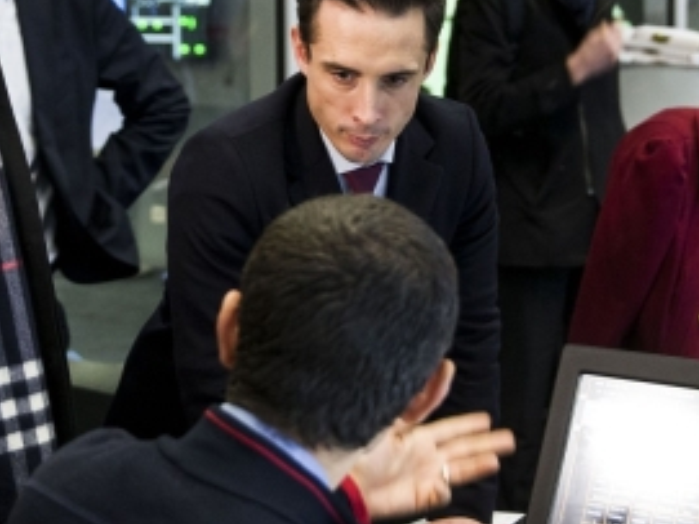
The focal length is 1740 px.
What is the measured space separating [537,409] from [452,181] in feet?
6.36

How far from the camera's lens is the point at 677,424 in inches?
77.5

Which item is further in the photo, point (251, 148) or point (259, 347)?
point (251, 148)

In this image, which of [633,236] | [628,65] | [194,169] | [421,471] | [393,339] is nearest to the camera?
[393,339]

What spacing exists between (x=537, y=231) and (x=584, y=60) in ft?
1.47

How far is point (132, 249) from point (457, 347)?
35.0 inches

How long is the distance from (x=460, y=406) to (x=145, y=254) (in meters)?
1.78

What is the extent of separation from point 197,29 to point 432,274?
9.28 feet

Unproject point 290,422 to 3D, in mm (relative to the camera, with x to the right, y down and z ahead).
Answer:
(-47, 127, 1391)

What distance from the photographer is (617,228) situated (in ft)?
9.93

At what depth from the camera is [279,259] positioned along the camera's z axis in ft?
4.57

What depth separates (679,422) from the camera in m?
1.97

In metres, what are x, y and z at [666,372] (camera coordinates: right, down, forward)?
(0.36, 0.13, 1.99)

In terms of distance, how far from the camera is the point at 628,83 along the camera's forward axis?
196 inches

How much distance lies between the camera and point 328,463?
1.41 meters

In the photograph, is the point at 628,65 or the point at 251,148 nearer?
the point at 251,148

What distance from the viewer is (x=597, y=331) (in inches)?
121

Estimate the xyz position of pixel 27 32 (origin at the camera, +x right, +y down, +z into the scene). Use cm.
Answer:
(-53, -38, 292)

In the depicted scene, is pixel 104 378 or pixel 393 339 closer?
pixel 393 339

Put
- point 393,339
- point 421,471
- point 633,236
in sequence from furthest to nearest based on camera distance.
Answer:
point 633,236, point 421,471, point 393,339

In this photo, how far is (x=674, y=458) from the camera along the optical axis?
1.96 metres

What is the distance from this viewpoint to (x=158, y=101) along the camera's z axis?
10.6 feet

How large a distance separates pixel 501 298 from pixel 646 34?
3.38ft
